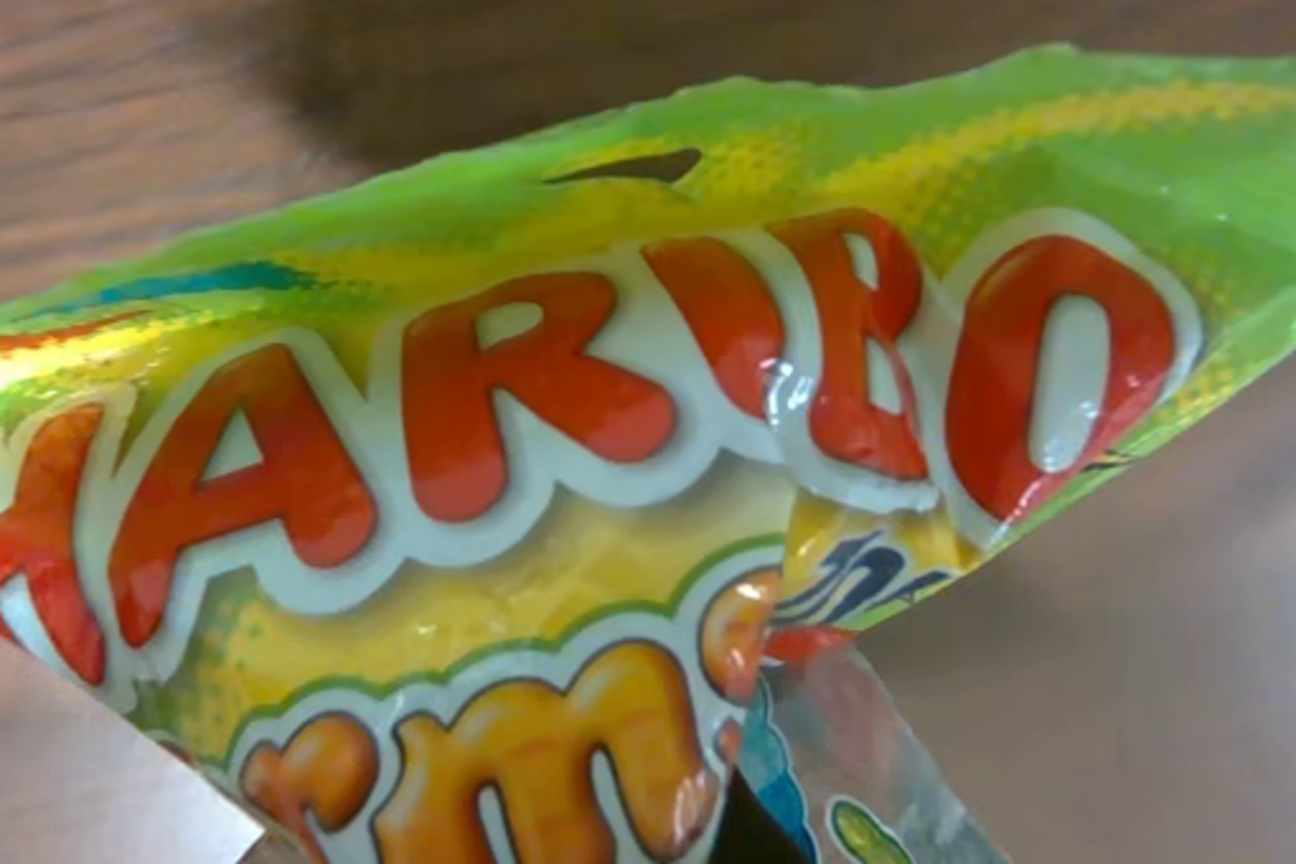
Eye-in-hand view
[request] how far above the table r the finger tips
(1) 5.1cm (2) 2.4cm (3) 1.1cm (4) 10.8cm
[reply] (1)
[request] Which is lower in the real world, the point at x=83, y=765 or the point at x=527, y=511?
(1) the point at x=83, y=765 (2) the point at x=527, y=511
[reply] (1)
